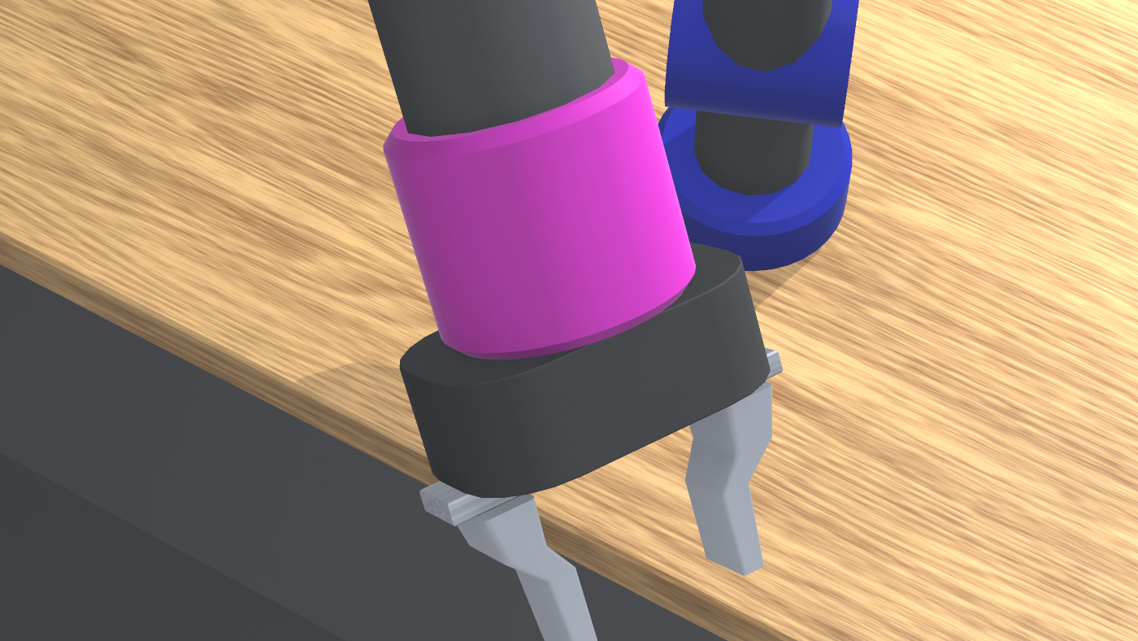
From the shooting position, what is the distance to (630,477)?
0.973 m

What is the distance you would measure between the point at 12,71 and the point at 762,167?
352mm

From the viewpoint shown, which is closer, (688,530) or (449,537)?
(688,530)

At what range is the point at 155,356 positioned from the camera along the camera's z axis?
208.5cm

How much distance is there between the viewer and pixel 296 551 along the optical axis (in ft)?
6.512

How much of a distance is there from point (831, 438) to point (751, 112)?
0.141 m

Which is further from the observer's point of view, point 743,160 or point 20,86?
point 20,86

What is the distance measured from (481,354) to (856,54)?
0.578 metres

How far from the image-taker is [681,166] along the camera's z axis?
1.012m

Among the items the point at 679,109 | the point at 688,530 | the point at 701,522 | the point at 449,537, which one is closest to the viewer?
the point at 701,522

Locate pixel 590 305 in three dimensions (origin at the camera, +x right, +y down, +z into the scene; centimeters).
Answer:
(0.5, -0.3, 53.3)

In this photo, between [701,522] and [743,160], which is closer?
[701,522]

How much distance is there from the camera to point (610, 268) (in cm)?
53.3

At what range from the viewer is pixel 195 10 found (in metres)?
1.103

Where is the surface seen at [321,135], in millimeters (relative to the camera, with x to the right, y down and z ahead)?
(-111, -83, 1065)

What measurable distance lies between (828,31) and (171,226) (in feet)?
1.011

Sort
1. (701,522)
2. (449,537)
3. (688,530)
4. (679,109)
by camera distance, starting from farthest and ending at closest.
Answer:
(449,537) > (679,109) > (688,530) > (701,522)

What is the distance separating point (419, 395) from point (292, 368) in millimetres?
456

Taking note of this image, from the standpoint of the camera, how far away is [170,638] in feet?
6.380

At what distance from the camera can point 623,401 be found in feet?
1.788

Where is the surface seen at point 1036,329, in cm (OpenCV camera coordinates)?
(19.8, 0.4, 100.9)

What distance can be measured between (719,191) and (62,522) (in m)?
1.132

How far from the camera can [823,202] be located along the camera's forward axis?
1003 millimetres
